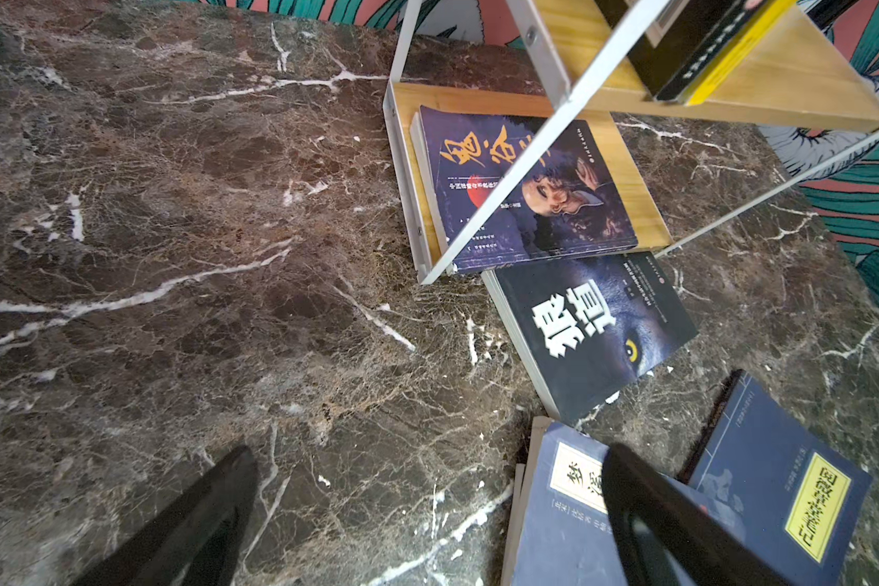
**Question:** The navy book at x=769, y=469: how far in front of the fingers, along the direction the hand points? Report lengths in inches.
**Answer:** 6.0 in

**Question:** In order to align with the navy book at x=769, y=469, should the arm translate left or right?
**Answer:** Right

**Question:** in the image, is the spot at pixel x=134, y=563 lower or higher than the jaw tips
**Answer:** Lower

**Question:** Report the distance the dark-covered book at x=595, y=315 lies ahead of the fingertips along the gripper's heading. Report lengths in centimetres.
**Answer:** 22.6 cm

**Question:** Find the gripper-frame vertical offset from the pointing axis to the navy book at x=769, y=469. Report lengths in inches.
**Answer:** 9.1 in down

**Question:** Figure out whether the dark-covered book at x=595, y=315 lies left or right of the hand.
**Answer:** Right

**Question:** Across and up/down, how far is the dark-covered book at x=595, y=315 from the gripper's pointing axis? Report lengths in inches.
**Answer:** 6.7 in to the right, then 4.4 in down

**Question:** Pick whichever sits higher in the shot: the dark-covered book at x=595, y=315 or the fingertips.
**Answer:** The dark-covered book at x=595, y=315

